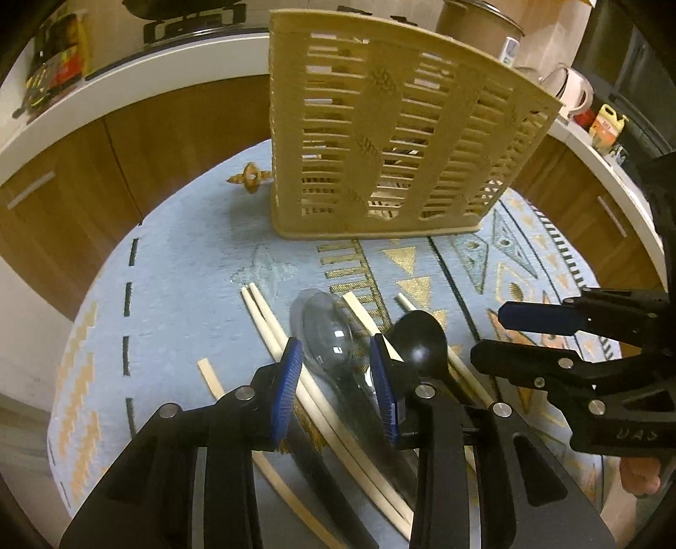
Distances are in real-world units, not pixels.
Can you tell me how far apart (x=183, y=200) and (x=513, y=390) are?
298mm

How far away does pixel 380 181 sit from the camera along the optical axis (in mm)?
144

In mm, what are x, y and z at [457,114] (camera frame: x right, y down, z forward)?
(61, -85, 103)

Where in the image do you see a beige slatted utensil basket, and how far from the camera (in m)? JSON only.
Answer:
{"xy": [380, 139], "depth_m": 0.117}

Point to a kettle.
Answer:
(570, 88)

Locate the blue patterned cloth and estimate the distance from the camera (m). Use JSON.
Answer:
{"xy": [177, 270], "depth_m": 0.154}

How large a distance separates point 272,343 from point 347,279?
0.063 metres

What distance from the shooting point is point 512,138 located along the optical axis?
0.388 feet

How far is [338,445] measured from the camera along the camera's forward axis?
0.382 ft

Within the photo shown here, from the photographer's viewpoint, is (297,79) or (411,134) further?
(411,134)

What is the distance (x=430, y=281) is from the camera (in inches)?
7.00

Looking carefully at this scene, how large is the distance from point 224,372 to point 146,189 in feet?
1.077

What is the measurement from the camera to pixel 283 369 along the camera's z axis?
0.095m

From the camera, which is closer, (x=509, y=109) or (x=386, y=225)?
(x=509, y=109)

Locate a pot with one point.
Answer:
[477, 25]

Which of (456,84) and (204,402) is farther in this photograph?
(204,402)

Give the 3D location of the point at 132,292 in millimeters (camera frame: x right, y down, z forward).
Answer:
(-143, 8, 140)

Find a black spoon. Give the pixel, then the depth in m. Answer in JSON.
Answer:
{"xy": [420, 338], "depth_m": 0.138}

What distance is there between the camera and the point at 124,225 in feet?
1.027

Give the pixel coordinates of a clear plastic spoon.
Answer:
(330, 333)

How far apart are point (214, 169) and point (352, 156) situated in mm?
154

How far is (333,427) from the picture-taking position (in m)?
0.121

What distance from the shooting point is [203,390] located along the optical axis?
0.121m
